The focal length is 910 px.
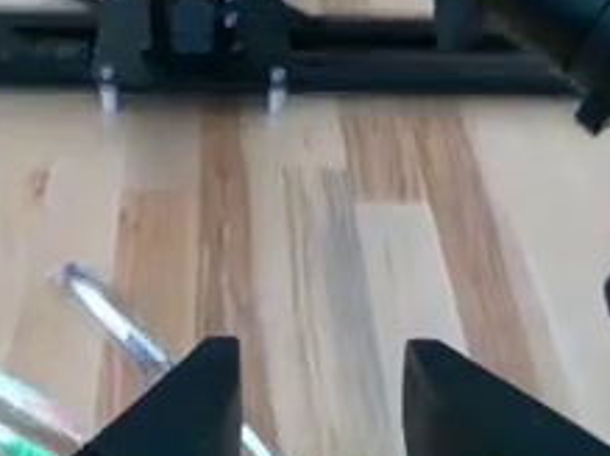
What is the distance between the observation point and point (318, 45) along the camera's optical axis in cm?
61.2

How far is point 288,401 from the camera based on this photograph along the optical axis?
40.9 centimetres

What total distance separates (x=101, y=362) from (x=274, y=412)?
0.274 ft

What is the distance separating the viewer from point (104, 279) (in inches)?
17.85

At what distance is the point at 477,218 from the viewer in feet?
1.694

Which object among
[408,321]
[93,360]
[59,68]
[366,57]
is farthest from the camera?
[366,57]

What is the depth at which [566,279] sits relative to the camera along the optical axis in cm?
48.4

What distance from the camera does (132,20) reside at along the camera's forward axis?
23.05 inches

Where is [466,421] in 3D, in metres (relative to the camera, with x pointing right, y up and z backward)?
(0.014, -0.018, -0.083)

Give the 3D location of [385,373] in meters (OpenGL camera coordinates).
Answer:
(0.037, -0.068, -0.427)

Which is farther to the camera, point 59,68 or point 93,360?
point 59,68

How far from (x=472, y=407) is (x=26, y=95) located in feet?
1.732

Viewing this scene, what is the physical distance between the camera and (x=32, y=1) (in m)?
0.639

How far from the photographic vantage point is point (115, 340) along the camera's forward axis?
42.5cm

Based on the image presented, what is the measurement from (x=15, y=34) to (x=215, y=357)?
52.7 centimetres

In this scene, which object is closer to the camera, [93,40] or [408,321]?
[408,321]

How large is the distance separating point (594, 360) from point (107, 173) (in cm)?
27.9

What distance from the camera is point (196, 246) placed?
1.570 feet

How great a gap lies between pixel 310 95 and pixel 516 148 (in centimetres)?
13.4

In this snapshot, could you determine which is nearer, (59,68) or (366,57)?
(59,68)

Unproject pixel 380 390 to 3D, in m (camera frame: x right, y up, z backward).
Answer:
(0.034, -0.075, -0.420)

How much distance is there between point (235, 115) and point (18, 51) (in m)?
0.144

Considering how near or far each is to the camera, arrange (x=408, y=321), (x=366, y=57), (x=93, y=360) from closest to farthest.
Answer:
(x=93, y=360), (x=408, y=321), (x=366, y=57)
